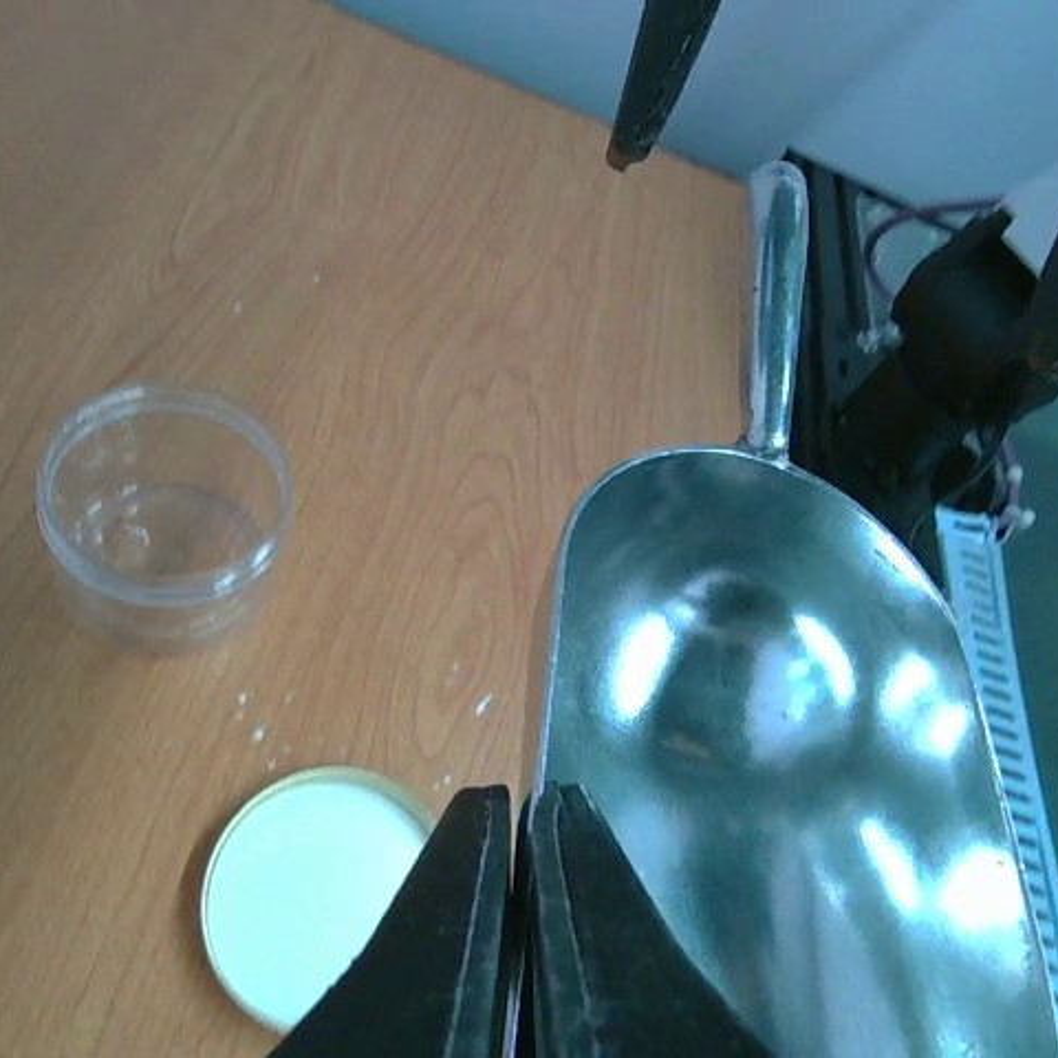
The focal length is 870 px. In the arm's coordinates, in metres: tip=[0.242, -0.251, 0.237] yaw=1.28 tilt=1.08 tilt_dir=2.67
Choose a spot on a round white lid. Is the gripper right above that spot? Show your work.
Round white lid: pixel (311, 860)
Going straight down, the gripper lands at: (522, 844)
Offset right in the picture: about -0.003 m
Offset up in the picture: about 0.052 m
Picture right, in the arm's axes = (cos(yaw), sin(yaw)) = (cos(1.28), sin(1.28)) = (0.287, 0.958)
Picture up, in the arm's axes = (-sin(yaw), cos(yaw)) = (-0.958, 0.287)
Move = offset right * picture right + offset up * picture up = -0.003 * (0.287, 0.958) + 0.052 * (-0.958, 0.287) = (-0.051, 0.012) m
Target = tip + move = (0.242, -0.251) + (-0.051, 0.012) = (0.191, -0.239) m
Length of the move = sqrt((-0.051)^2 + 0.012^2) = 0.052 m
Lined up (within 0.02 m)? 0.052 >= 0.02, so no
